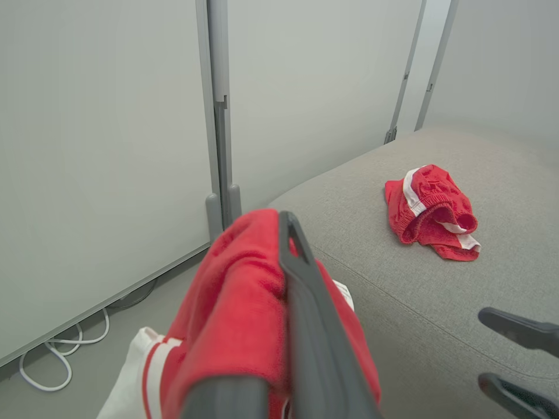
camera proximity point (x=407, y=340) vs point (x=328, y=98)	point (x=407, y=340)
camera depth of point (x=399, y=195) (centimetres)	49.3
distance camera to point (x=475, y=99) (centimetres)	111.9
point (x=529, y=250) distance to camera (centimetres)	44.7
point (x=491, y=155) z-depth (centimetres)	76.3
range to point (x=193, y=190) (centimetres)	74.5
